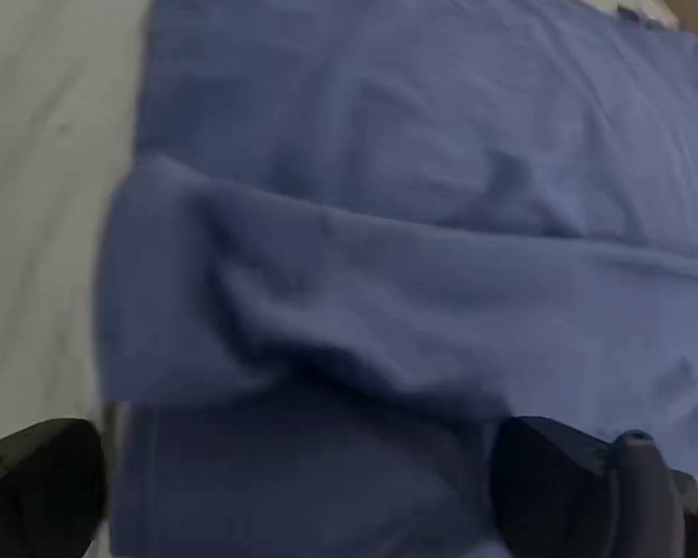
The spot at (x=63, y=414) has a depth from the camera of 0.089 m.
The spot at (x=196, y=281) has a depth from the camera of 0.111 m.
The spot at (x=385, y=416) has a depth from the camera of 0.122 m.
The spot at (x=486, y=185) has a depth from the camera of 0.174 m.
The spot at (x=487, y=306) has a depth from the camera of 0.147 m.
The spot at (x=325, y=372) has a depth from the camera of 0.119 m.
